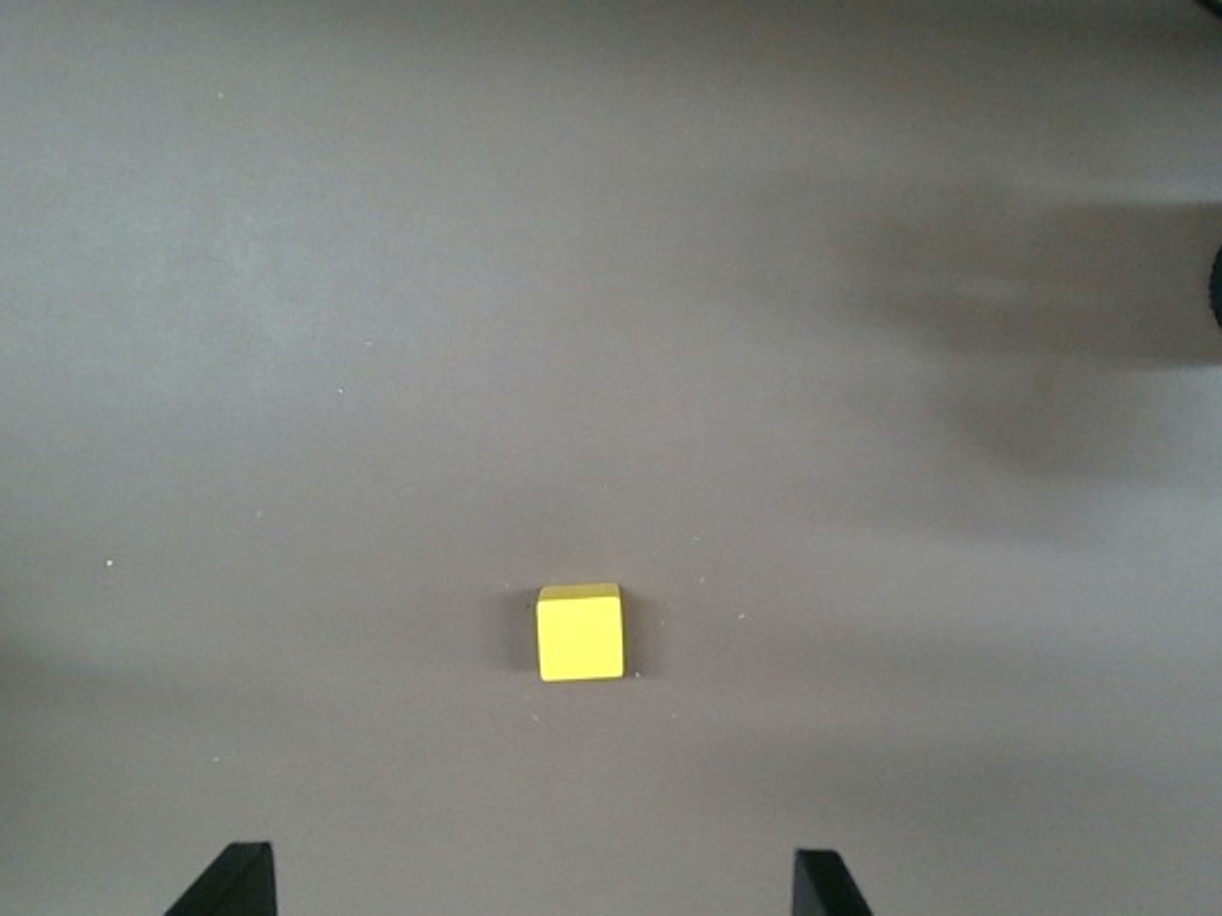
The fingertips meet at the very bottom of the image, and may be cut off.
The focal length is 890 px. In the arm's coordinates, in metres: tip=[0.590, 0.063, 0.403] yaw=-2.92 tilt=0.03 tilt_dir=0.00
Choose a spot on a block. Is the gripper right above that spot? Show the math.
Block: at (577, 632)
Spot straight below the gripper: (596, 573)
Offset right in the picture ≈ -0.009 m
Offset up in the picture ≈ -0.028 m
Picture right, in the arm's axes = (cos(yaw), sin(yaw)) = (cos(-2.92), sin(-2.92)) = (-0.976, -0.220)
Picture up, in the arm's axes = (-sin(yaw), cos(yaw)) = (0.220, -0.976)
Move = offset right × picture right + offset up × picture up = -0.009 × (-0.976, -0.220) + (-0.028) × (0.220, -0.976) = (0.003, 0.029) m
Goal = tip + move = (0.590, 0.063) + (0.003, 0.029) = (0.593, 0.092) m
Distance to move = √(0.003² + 0.029²) = 0.029 m
Lined up (within 0.02 m)? 0.029 ≥ 0.02, so no
